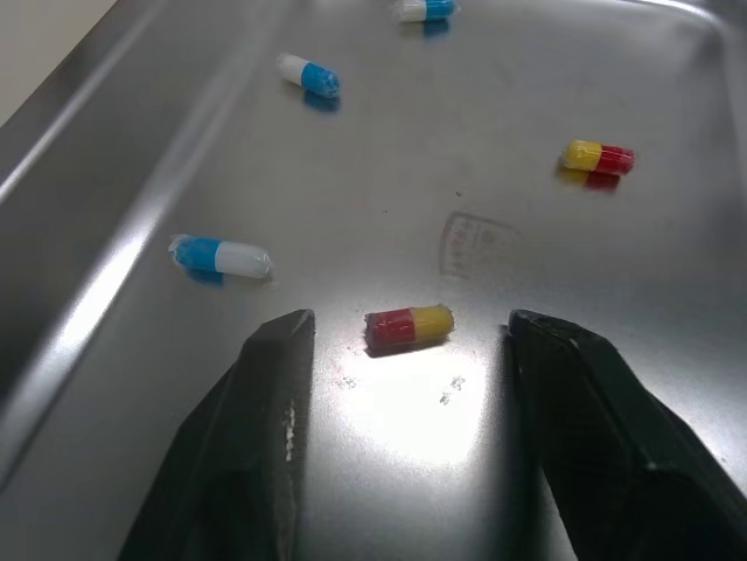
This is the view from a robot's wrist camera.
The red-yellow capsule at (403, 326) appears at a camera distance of 4 inches.
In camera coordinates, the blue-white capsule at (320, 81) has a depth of 5 inches.
